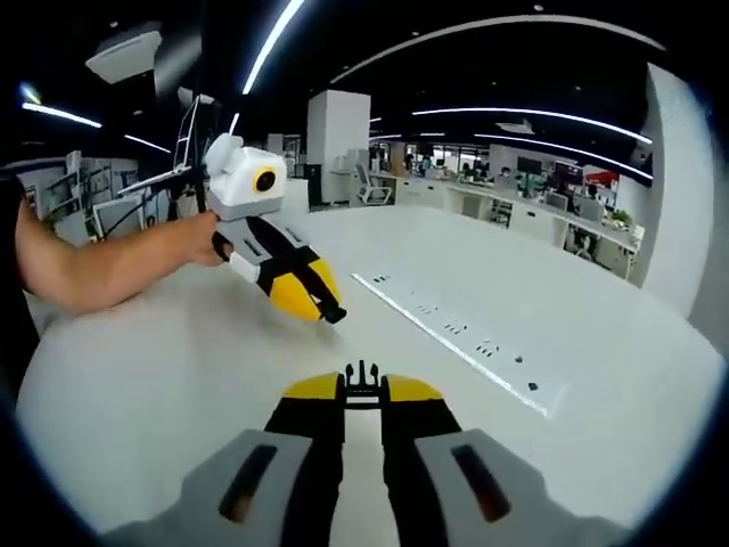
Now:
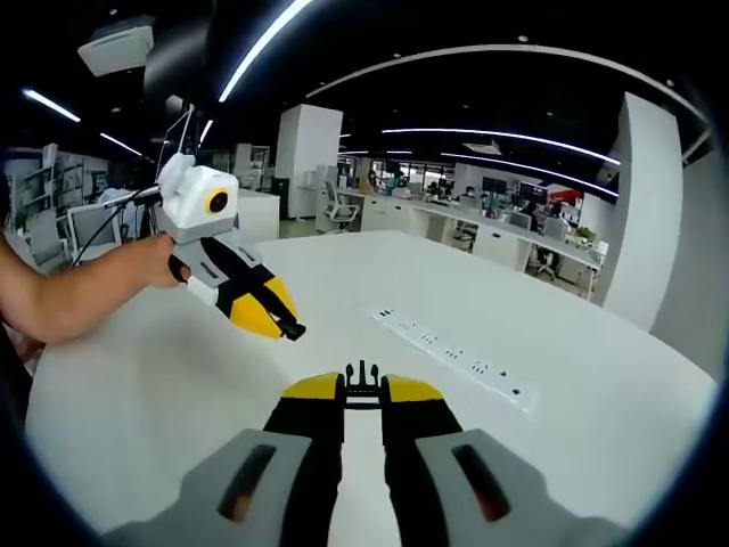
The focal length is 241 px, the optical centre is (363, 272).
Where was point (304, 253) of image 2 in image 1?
[314, 225]
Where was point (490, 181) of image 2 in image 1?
[525, 162]
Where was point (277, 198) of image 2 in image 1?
[305, 182]
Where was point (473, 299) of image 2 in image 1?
[494, 269]
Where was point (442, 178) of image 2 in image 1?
[477, 160]
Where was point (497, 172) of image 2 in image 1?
[531, 153]
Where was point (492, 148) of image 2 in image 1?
[525, 127]
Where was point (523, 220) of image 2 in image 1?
[559, 201]
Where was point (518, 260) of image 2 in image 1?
[554, 242]
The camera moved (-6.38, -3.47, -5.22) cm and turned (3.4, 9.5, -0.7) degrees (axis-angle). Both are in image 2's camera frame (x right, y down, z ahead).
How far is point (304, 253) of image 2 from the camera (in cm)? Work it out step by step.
In image 1: (314, 225)
Lens distortion: small
Without the rotation = (314, 225) rotated by (-3.4, -9.5, 0.7) degrees = (272, 237)
Parallax in x = 272 − 304 = -32 px
Pixels from centre = 272 − 363 = -91 px
Depth = (focal length × move right − pixels from centre × move ahead) / parallax = (241 × (-6.38) − (-91) × (-5.22)) / (-32) = (-1537.58 − 475.02) / (-32) = -2012.6 / (-32) = 62.9 cm
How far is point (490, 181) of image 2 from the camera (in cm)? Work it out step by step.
In image 1: (525, 162)
Lens distortion: too large to triangulate
Depth by eye ≈ 434.8 cm
